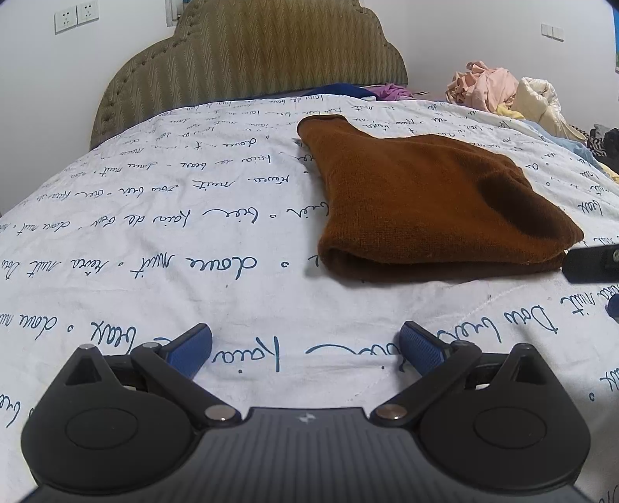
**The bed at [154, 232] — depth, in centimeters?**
I'd say 22.4 cm.

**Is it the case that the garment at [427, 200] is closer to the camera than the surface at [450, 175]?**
yes

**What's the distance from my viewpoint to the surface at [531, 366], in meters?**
That's 0.068 m.

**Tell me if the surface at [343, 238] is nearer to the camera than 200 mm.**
yes

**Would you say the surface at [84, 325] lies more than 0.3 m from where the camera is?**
no

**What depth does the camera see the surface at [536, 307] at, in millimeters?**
It's 146 mm away.

